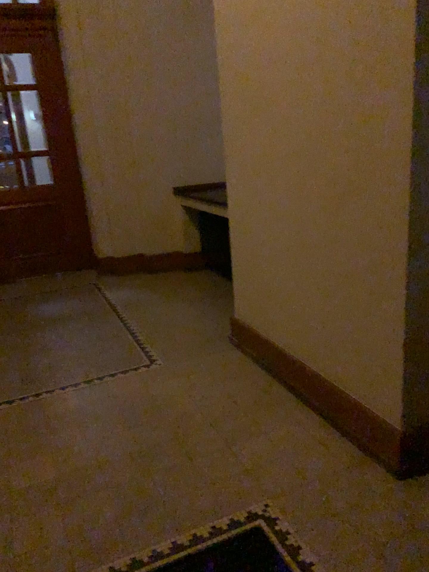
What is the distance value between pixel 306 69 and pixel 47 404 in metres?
2.33

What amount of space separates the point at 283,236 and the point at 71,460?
1.59 metres

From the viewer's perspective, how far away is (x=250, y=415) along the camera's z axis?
2588mm

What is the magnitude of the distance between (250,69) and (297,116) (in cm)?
54

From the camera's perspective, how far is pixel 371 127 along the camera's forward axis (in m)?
1.87

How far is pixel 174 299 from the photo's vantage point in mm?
4496

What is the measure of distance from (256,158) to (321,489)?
1784mm

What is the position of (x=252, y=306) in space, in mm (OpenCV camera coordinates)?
(265, 179, 3238)

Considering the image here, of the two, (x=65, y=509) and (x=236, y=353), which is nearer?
(x=65, y=509)

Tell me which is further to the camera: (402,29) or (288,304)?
(288,304)

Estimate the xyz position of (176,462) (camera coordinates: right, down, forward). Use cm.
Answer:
(-18, 87, 225)

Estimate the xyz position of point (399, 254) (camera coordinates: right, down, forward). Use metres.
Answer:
(0.72, -0.10, 1.84)

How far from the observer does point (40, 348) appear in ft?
12.0

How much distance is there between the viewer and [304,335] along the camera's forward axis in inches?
105

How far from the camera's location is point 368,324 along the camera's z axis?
2.11m

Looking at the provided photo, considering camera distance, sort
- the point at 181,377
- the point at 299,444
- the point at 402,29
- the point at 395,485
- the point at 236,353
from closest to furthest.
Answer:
the point at 402,29 < the point at 395,485 < the point at 299,444 < the point at 181,377 < the point at 236,353

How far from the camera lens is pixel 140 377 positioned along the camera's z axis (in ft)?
10.1

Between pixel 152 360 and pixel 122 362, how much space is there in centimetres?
20

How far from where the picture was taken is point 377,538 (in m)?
1.77

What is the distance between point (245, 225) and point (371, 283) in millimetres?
1194

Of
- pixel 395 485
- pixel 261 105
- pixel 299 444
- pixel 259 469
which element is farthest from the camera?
pixel 261 105

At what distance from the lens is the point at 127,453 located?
92.3 inches
